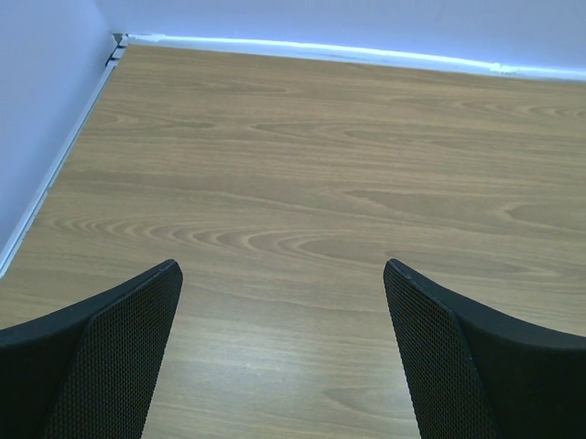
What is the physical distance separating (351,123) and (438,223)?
0.576ft

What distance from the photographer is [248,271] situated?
0.385m

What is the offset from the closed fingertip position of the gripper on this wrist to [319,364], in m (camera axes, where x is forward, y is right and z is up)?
(0.191, 0.029, -0.115)

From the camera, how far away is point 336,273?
383 millimetres

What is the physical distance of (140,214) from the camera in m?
0.419

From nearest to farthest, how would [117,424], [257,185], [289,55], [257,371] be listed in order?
1. [117,424]
2. [257,371]
3. [257,185]
4. [289,55]

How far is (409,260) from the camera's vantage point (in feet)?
1.277

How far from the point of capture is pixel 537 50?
0.521 meters

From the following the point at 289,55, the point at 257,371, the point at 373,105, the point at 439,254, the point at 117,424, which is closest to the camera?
the point at 117,424

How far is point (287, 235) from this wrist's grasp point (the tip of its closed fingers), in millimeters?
256

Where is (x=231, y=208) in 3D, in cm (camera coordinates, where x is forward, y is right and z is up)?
(42.2, -7.5, 1.9)

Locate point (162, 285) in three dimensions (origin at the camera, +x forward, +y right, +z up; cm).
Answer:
(13.0, -4.8, -2.3)

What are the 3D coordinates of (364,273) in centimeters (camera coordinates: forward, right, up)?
(38.3, 7.4, -5.3)

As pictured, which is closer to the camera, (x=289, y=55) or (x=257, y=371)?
(x=257, y=371)

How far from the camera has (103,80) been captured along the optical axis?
1.786 feet

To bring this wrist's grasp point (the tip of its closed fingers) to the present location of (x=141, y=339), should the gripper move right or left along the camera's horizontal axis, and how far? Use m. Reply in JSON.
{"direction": "left", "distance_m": 0.042}

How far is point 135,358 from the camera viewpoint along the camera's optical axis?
4.30 inches

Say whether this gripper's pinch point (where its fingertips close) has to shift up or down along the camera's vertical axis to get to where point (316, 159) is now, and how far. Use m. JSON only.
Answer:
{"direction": "up", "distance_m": 0.100}

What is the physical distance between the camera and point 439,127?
1.565ft

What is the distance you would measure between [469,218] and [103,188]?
43.8cm

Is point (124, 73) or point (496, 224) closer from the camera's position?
point (496, 224)

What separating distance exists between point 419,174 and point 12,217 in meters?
0.503

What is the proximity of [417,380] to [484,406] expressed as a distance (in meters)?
0.043

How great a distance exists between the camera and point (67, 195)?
433 mm

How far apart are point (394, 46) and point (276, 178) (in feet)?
0.979

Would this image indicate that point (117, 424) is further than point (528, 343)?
Yes

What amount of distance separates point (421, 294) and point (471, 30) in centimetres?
54.5
